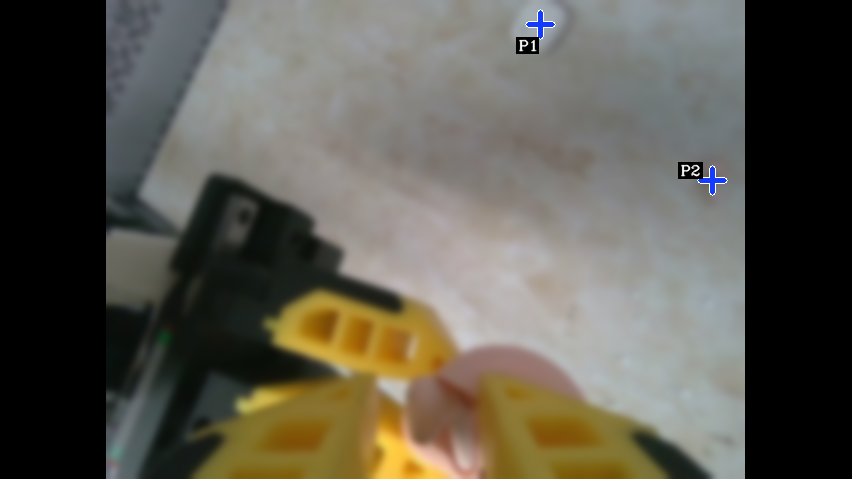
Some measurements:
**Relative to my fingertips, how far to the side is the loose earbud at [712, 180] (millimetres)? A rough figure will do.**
Measured left/right from the fingertips, the loose earbud at [712, 180] sits 224 mm to the right.

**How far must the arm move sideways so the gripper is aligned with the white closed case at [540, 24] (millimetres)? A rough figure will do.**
Seen from the wrist camera, the white closed case at [540, 24] is offset from the fingertips by 107 mm to the right.

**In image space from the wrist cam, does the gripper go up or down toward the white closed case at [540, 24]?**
In the wrist camera frame, the gripper points at the white closed case at [540, 24] by going up.

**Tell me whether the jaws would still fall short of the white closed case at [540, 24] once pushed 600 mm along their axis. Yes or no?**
no

